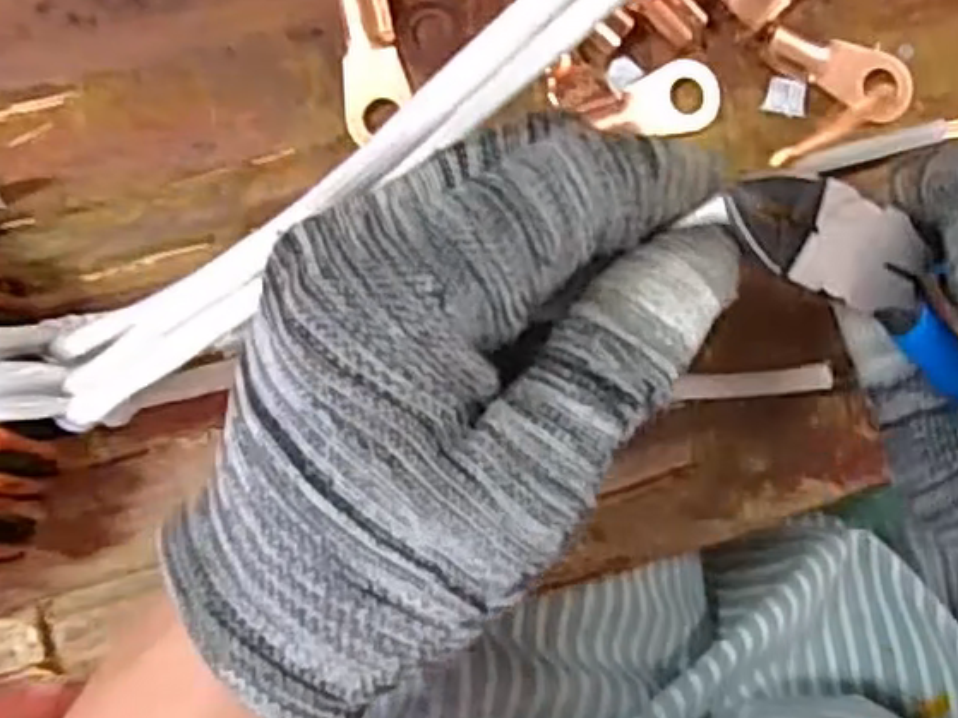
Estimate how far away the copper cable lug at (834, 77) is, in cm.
30.1
